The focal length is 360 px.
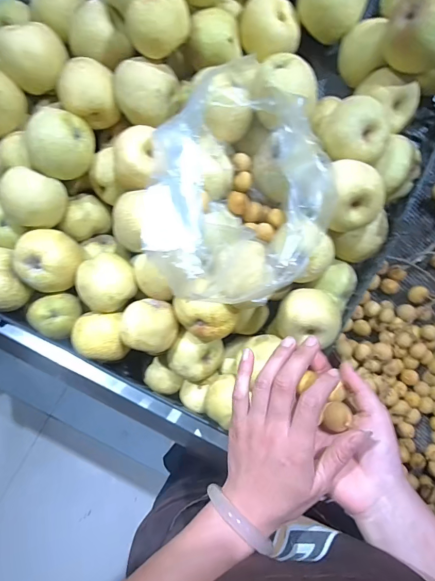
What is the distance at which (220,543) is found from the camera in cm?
28.8

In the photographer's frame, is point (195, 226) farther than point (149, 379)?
No

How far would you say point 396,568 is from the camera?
256mm

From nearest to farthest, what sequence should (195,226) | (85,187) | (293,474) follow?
(293,474) → (195,226) → (85,187)

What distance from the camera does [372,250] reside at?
0.504m

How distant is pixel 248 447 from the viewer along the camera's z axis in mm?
300

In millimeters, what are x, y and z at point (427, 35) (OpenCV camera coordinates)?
(238, -287, 419)

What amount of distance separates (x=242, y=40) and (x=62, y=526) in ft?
5.049

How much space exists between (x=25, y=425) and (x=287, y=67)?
1.459 metres

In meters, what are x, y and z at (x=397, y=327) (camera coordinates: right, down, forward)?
(0.276, 0.058, 0.544)

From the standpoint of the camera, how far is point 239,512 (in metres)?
0.294

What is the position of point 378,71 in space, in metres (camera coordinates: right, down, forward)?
(0.216, -0.290, 0.494)

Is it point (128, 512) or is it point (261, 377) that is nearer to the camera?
point (261, 377)

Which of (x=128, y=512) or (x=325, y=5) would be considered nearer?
(x=325, y=5)

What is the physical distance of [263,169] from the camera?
47.1 cm

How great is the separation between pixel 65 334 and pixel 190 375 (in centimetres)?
18.9

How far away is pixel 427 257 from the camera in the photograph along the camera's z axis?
54.4cm

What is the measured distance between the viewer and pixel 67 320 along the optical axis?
530mm

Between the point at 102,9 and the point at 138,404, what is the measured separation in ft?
1.874

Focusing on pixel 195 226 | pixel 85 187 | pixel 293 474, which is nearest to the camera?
pixel 293 474

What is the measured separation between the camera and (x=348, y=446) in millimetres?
284

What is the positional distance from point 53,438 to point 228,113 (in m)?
1.345

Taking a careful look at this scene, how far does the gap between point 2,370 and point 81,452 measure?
441mm
